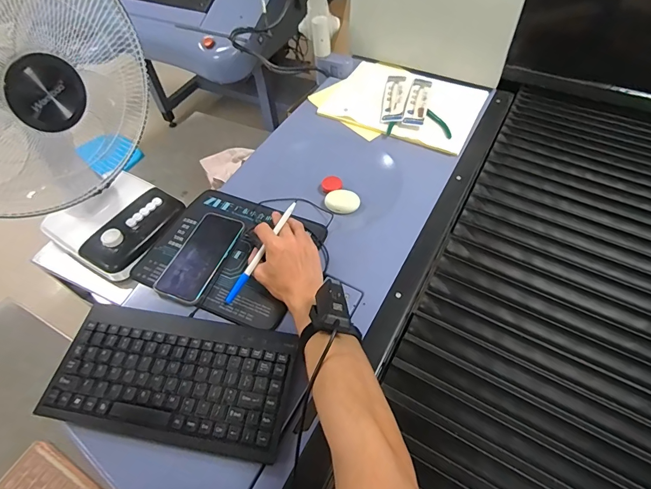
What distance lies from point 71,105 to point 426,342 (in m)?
0.731

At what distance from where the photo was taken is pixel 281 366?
454mm

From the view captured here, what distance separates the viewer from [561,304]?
1.756 feet

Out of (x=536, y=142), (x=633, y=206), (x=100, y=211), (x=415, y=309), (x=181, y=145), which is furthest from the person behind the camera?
(x=181, y=145)

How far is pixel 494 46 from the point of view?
2.513 feet

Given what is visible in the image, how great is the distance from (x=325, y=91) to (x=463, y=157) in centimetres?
35.0

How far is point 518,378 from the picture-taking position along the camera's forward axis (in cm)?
48.0

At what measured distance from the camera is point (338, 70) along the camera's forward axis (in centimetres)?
86.7

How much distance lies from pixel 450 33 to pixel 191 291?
29.65 inches

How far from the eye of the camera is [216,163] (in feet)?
3.577

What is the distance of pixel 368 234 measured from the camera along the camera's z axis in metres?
0.625

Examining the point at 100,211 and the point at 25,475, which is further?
the point at 100,211

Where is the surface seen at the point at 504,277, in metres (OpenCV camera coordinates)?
(0.277, 0.051, 0.569)

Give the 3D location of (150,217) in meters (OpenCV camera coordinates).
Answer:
(-0.442, -0.069, 0.930)

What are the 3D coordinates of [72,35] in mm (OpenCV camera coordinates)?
(-465, -384, 679)

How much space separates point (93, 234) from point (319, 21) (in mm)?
737

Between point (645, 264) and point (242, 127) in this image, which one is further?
point (242, 127)

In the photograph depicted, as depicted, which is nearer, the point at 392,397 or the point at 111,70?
the point at 392,397

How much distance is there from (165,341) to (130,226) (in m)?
0.536

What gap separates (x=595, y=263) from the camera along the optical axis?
1.905 feet

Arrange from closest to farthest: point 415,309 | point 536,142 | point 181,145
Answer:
point 415,309 → point 536,142 → point 181,145

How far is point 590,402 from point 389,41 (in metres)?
0.815

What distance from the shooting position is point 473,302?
0.543m
